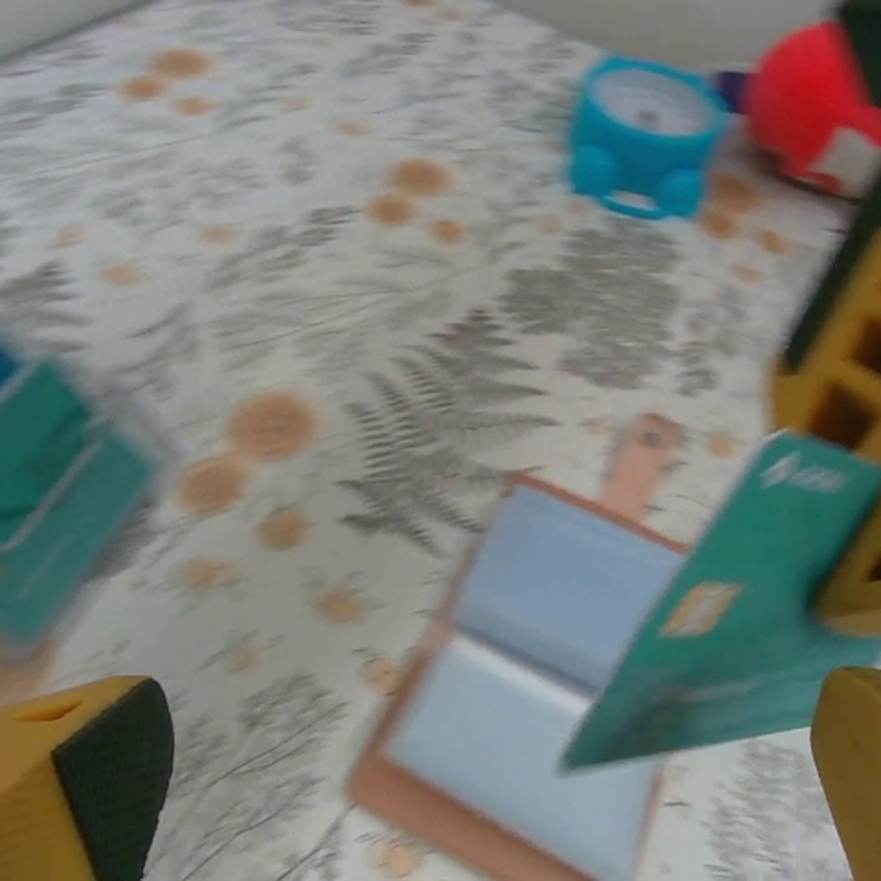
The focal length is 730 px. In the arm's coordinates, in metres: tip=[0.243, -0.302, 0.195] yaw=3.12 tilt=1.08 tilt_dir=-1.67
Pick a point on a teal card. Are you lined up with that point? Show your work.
Teal card: pixel (729, 659)
Where the gripper would land if lowered vertically: (415, 866)
Error right in the picture ≈ 0.038 m
Error up in the picture ≈ 0.011 m
Picture right, in the arm's axes = (cos(yaw), sin(yaw)) = (cos(3.12), sin(3.12)) = (-1.000, 0.022)
Picture up, in the arm's axes = (-sin(yaw), cos(yaw)) = (-0.022, -1.000)
Move = error right * picture right + error up * picture up = 0.038 * (-1.000, 0.022) + 0.011 * (-0.022, -1.000) = (-0.038, -0.010) m
New position = tip + move = (0.243, -0.302) + (-0.038, -0.010) = (0.205, -0.312) m
Distance to move = sqrt((-0.038)^2 + (-0.010)^2) = 0.039 m
Lined up (within 0.02 m)? 0.039 >= 0.02, so no
